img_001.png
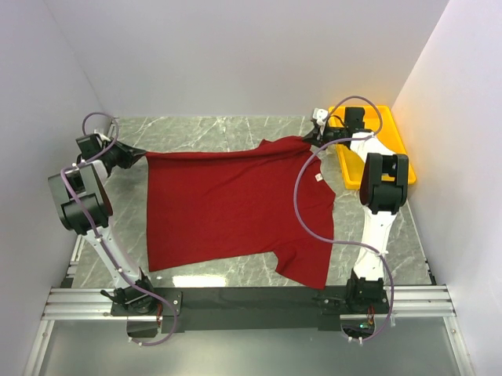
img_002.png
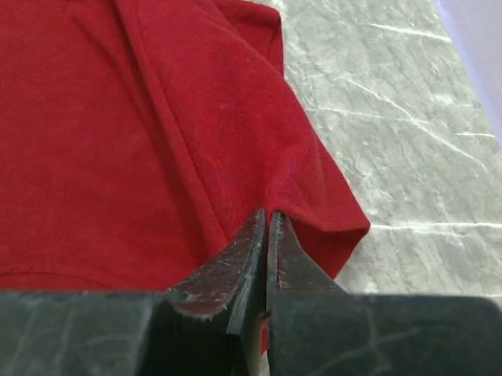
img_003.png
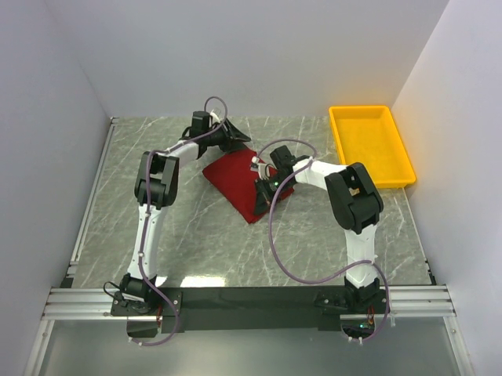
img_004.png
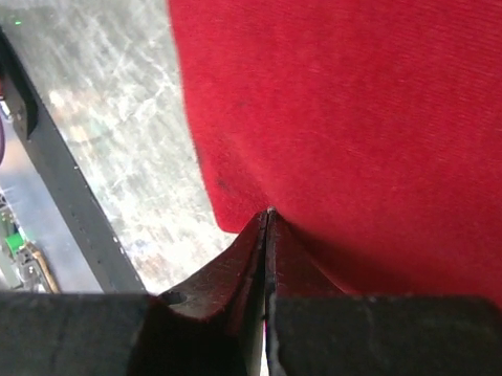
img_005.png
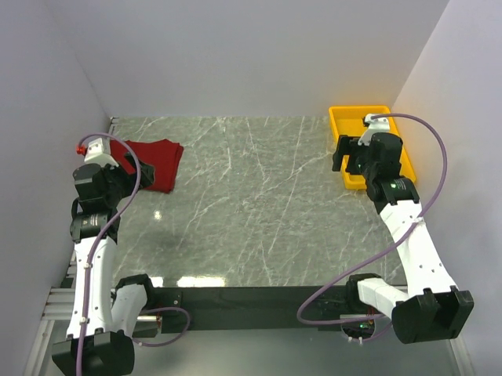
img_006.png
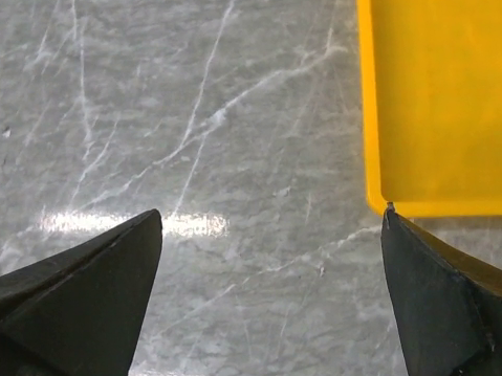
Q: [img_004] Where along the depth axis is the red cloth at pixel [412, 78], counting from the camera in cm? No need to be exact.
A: 7 cm.
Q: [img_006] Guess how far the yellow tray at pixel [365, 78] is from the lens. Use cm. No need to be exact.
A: 37 cm.
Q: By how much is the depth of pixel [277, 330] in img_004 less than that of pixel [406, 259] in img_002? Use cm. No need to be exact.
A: 21 cm.
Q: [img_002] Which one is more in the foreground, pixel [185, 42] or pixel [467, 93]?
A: Pixel [185, 42].
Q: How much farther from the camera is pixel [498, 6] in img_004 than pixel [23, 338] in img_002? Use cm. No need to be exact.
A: 2 cm.
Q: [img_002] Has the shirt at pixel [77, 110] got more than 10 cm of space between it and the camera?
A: Yes.
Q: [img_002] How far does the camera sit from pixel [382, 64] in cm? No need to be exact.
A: 28 cm.
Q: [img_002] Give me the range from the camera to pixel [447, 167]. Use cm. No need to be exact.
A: 27 cm.
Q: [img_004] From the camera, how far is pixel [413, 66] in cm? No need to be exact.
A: 7 cm.
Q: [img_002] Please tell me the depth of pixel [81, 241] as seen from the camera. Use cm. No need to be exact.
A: 21 cm.
